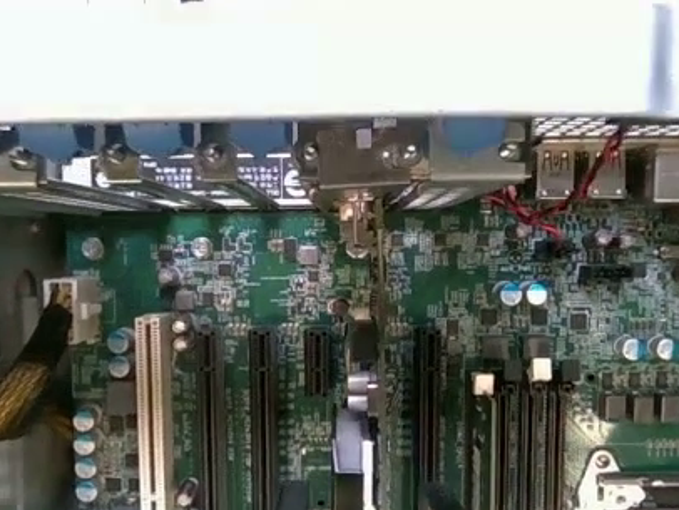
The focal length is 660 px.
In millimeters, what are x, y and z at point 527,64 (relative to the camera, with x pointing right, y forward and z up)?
(27, 96, 27)

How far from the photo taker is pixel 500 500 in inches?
9.68

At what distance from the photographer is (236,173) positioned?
14.1 cm

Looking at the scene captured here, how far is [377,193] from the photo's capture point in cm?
16.5

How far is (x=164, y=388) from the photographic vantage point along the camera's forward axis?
9.39 inches

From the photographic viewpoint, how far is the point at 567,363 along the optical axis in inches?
9.02

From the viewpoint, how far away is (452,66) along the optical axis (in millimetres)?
96

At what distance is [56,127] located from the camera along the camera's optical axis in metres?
0.125

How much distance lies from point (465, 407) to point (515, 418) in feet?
0.062

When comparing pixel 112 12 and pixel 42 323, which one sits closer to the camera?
pixel 112 12

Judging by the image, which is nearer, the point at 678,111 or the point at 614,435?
the point at 678,111

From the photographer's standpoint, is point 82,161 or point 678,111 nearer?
point 678,111

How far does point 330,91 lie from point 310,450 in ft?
0.595

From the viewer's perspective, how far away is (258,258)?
0.248 m

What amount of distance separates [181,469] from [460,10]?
0.205 m

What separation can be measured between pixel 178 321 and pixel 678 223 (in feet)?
0.607

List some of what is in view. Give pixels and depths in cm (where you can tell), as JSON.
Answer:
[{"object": "green motherboard", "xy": [268, 266], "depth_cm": 24.8}, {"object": "gpu", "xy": [353, 442]}]

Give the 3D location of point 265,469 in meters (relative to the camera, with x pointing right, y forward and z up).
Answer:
(-0.028, 0.245, -0.082)
